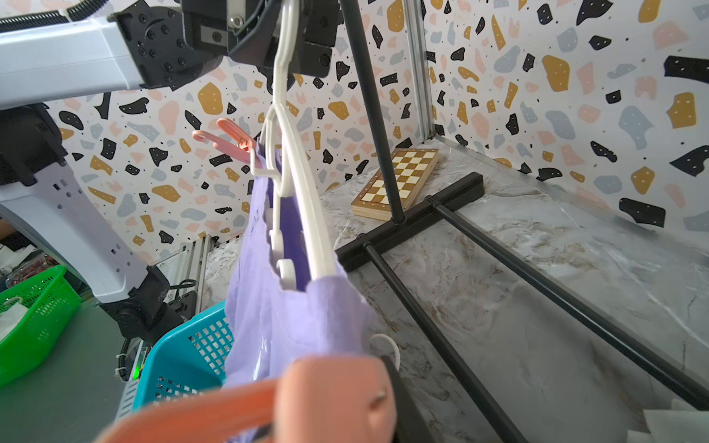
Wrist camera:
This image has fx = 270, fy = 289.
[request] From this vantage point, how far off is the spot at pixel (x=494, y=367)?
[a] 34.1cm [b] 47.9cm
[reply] a
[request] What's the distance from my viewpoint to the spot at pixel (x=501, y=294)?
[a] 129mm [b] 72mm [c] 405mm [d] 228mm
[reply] c
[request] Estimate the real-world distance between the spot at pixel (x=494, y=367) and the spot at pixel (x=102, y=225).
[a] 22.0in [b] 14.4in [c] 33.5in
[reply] a
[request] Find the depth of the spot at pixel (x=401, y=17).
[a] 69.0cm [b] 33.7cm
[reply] a
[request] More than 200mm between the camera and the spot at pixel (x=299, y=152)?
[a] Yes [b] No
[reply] b
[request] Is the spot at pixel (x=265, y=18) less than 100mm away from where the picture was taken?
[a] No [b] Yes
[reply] a
